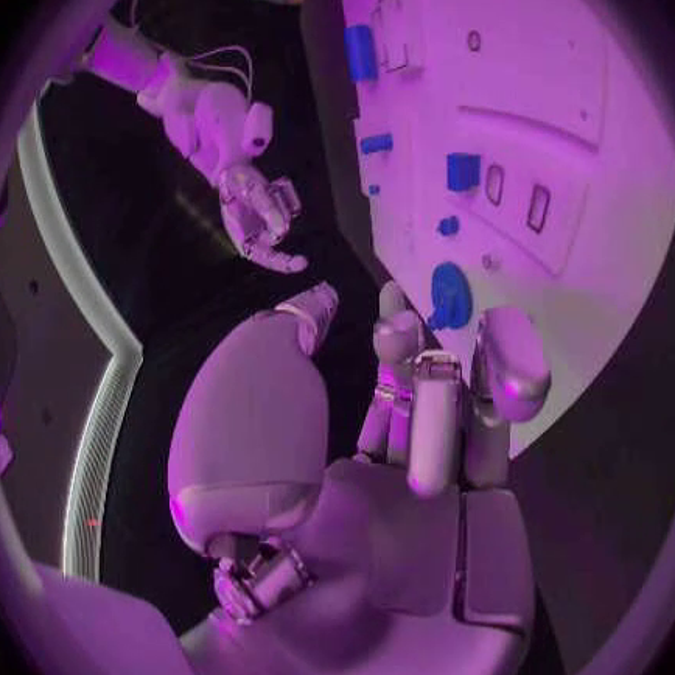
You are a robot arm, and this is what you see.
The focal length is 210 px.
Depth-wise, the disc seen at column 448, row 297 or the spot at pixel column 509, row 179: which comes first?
The spot at pixel column 509, row 179.
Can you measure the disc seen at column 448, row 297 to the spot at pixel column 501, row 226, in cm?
About 9.1 centimeters.
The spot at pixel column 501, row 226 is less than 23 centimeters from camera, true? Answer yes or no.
Yes.
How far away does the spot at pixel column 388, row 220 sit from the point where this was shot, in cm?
About 31.7 centimeters.
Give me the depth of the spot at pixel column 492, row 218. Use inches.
About 4.9 inches.
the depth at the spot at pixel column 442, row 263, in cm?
About 20.9 centimeters.
